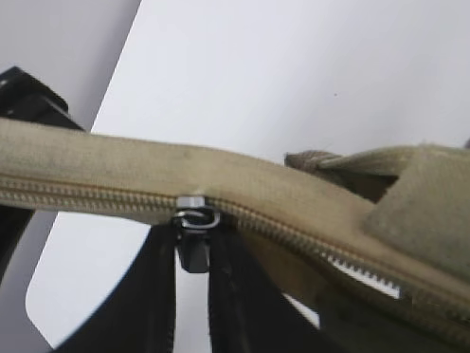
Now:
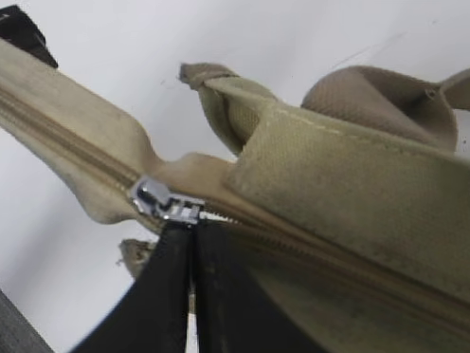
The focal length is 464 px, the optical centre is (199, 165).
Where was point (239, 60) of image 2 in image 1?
[345, 123]
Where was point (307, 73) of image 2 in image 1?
[435, 122]
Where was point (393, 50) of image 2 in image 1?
out of view
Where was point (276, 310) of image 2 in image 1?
on the gripper
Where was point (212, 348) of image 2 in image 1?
on the gripper
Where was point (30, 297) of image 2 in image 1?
out of view
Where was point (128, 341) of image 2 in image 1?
on the gripper
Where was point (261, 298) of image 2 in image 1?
on the gripper
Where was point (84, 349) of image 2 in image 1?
on the gripper
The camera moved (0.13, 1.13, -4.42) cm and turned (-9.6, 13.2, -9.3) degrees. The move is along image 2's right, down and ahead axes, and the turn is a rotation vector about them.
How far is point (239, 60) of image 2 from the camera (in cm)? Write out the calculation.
Same point in image 1: (345, 123)
Lens distortion: small
Without the rotation = (345, 123) rotated by (9.6, -13.2, 9.3) degrees = (247, 62)
Disparity in x = 247 - 239 = 8 px, too small to triangulate
Depth by eye ~ 37.8 cm
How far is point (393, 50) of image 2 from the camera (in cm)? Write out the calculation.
Same point in image 1: out of view, so can't triangulate
Depth by eye ~ 32.9 cm
